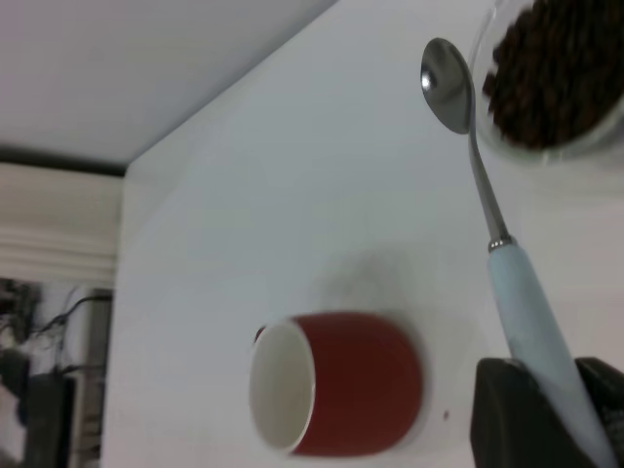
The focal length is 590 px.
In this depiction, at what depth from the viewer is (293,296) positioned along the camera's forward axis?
0.522 metres

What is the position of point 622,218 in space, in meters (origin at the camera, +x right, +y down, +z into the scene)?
(0.154, -0.010, 0.292)

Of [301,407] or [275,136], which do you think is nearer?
[301,407]

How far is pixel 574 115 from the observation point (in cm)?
24.2

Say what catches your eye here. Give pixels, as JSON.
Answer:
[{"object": "blue spoon", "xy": [487, 205]}]

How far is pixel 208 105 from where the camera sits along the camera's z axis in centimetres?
72.3

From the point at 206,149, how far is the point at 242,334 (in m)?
0.245

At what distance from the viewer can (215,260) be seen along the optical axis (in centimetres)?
65.9

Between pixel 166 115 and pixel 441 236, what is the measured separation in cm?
50.1

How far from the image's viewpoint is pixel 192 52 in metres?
0.627

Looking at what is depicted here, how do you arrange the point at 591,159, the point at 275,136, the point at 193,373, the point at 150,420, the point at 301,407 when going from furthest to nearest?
the point at 150,420 → the point at 193,373 → the point at 275,136 → the point at 301,407 → the point at 591,159

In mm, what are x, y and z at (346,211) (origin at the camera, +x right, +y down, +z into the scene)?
(32, -23, 474)

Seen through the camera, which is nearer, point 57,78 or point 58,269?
point 57,78

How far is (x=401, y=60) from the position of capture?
44.1 cm

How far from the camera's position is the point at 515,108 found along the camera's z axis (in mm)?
266

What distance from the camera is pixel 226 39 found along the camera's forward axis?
1.969 feet

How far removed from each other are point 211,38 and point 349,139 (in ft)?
0.705

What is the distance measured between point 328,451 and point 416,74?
26.3 cm
